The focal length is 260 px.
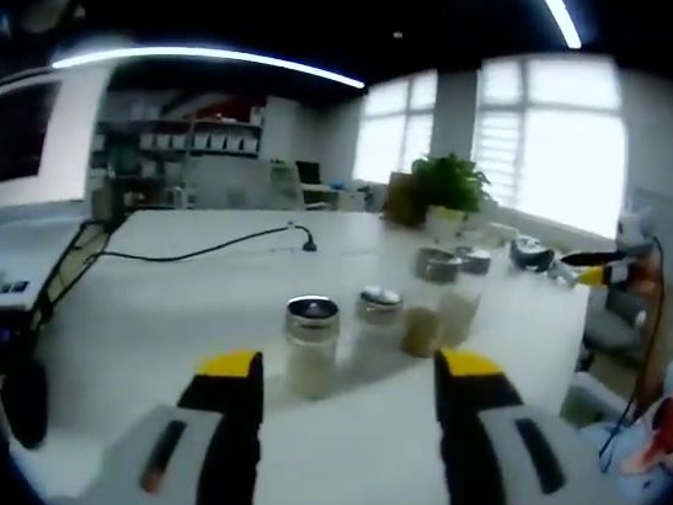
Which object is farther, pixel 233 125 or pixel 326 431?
pixel 233 125

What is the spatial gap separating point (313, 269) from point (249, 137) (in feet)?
16.086

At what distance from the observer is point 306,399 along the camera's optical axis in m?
0.206

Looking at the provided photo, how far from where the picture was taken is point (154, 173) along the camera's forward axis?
3.788 m

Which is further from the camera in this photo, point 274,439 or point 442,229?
point 442,229

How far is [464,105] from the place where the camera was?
2380 millimetres

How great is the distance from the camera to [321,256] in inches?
24.05

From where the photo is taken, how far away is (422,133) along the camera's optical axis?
306.5 cm

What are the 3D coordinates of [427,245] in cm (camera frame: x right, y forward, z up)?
(32.1, 86.9, 2.2)

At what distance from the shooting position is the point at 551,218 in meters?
1.721

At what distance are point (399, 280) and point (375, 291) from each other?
0.293 metres

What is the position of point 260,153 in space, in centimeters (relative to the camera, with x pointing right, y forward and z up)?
(-155.6, 474.2, 196.9)

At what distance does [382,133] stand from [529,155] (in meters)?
2.440

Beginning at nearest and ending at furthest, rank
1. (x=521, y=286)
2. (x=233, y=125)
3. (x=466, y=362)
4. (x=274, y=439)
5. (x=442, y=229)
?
(x=466, y=362)
(x=274, y=439)
(x=521, y=286)
(x=442, y=229)
(x=233, y=125)

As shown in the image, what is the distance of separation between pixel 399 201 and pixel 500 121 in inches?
80.68

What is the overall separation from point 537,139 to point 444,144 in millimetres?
1190

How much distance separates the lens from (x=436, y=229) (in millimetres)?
980

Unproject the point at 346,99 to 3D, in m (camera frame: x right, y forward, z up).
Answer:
(0.164, 4.489, 3.054)

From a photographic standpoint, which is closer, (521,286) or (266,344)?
(266,344)

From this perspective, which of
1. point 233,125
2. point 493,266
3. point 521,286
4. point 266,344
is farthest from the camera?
point 233,125

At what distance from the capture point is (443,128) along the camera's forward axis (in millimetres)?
2707

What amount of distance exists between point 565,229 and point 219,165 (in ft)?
8.928

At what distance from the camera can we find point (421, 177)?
102.6 cm
